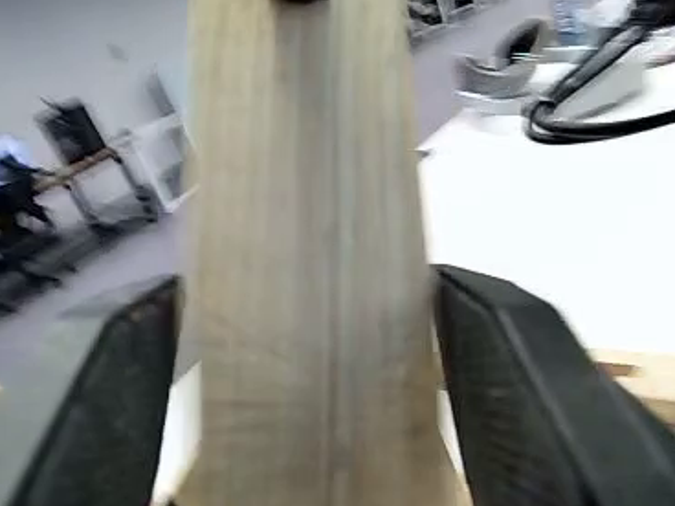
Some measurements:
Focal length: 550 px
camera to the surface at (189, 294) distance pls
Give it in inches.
About 3.6 inches.
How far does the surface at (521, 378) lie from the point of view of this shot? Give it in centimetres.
About 6.7 centimetres.
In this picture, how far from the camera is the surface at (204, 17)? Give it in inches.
About 4.2 inches.
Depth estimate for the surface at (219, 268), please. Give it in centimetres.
About 9.3 centimetres.
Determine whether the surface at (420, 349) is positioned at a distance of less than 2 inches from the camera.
No.
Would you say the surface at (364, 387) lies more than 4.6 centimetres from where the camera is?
Yes.
